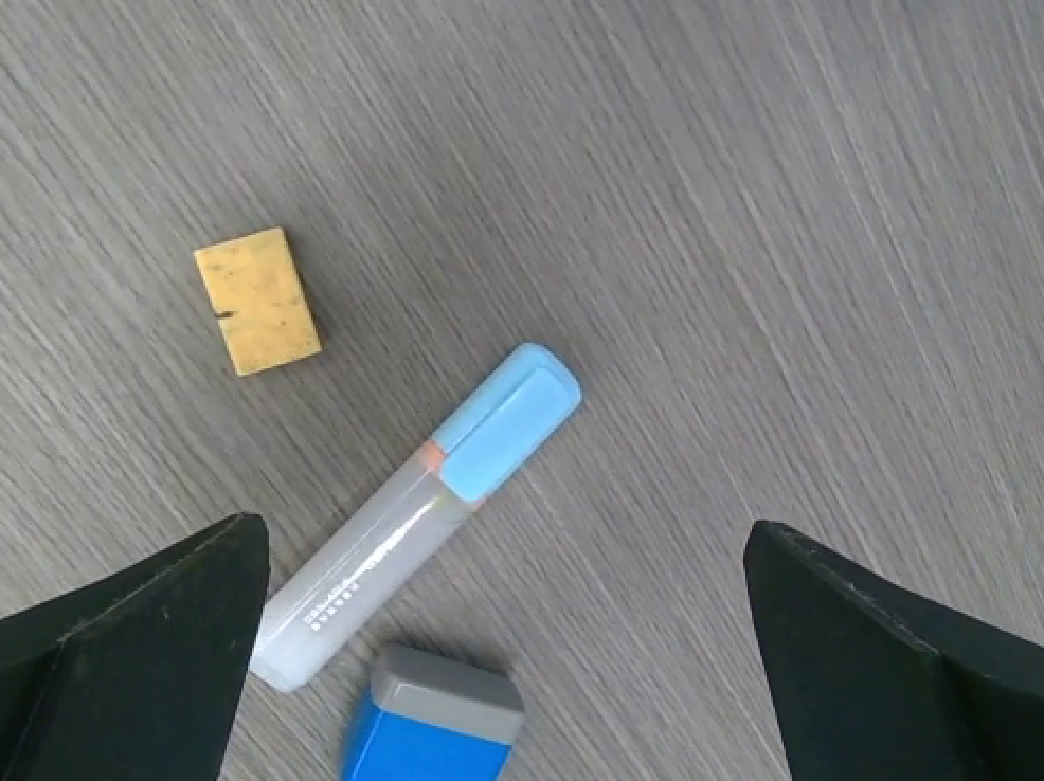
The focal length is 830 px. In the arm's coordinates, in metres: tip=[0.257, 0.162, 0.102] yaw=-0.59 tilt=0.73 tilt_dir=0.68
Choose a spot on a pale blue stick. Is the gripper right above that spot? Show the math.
Pale blue stick: pixel (409, 521)
Where the gripper would land: (434, 453)
Gap right in the picture ≈ -0.007 m
Gap up in the picture ≈ -0.019 m
Picture right, in the arm's axes = (cos(yaw), sin(yaw)) = (cos(-0.59), sin(-0.59)) = (0.831, -0.556)
Picture up, in the arm's axes = (-sin(yaw), cos(yaw)) = (0.556, 0.831)
Move = gap right × picture right + gap up × picture up = -0.007 × (0.831, -0.556) + (-0.019) × (0.556, 0.831) = (-0.016, -0.012) m
New position = tip + move = (0.257, 0.162) + (-0.016, -0.012) = (0.241, 0.150) m
Length of the move = √((-0.016)² + (-0.012)²) = 0.02000 m
Lined up (within 0.02 m)? 0.02000 ≥ 0.02, so no
